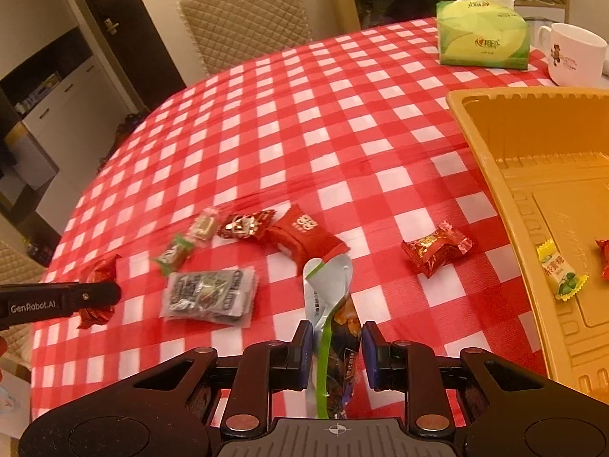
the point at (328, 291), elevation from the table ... 9.2 centimeters.
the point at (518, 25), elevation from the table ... 7.3 centimeters.
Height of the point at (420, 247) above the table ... 1.5 centimeters.
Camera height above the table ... 20.6 centimeters.
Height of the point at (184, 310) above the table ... 1.7 centimeters.
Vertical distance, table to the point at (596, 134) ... 2.3 centimeters.
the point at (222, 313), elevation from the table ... 1.8 centimeters.
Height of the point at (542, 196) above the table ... 0.0 centimeters.
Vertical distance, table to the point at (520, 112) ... 4.6 centimeters.
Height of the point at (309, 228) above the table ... 2.0 centimeters.
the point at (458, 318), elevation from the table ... 0.0 centimeters.
